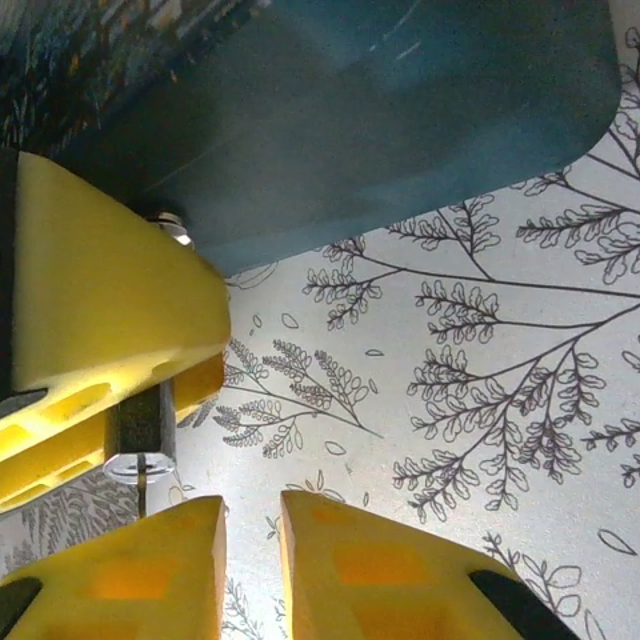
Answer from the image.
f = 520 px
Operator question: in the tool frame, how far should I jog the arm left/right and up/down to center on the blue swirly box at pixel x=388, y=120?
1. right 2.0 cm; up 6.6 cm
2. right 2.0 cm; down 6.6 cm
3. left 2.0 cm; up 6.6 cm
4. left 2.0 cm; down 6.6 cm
1
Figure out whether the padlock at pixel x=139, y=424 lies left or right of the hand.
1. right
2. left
2
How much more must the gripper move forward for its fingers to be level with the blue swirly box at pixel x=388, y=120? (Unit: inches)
0.5 in
